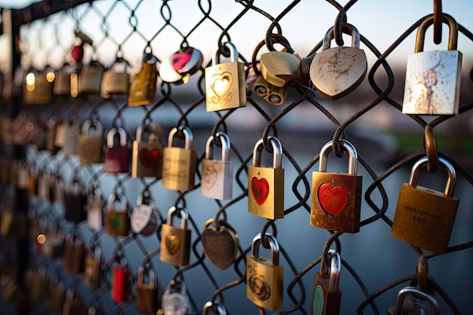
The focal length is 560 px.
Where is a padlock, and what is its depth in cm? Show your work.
Pixel: (434, 75)
Endpoints: (428, 114), (442, 14)
Span in the image = √((442 - 428)² + (114 - 14)²) = 101 px
Real span ≈ 6.9 cm
Distance = focal length × real span / span in the image = 560 × 6.9 / 101 = 38.3 cm
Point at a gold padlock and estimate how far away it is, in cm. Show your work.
Pixel: (267, 183)
Endpoints: (266, 217), (269, 136)
Span in the image = √((269 - 266)² + (217 - 136)²) = 81 px
Real span ≈ 6.9 cm
Distance = focal length × real span / span in the image = 560 × 6.9 / 81 = 47.7 cm
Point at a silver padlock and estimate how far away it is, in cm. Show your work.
Pixel: (217, 170)
Endpoints: (216, 199), (218, 132)
Span in the image = √((218 - 216)² + (199 - 132)²) = 67 px
Real span ≈ 6.3 cm
Distance = focal length × real span / span in the image = 560 × 6.3 / 67 = 52.7 cm
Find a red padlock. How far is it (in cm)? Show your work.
Pixel: (116, 152)
Endpoints: (115, 173), (117, 127)
Span in the image = √((117 - 115)² + (173 - 127)²) = 46 px
Real span ≈ 5.5 cm
Distance = focal length × real span / span in the image = 560 × 5.5 / 46 = 67.0 cm
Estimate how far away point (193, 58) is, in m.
0.541
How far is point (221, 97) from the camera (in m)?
0.496
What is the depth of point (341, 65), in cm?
41.7
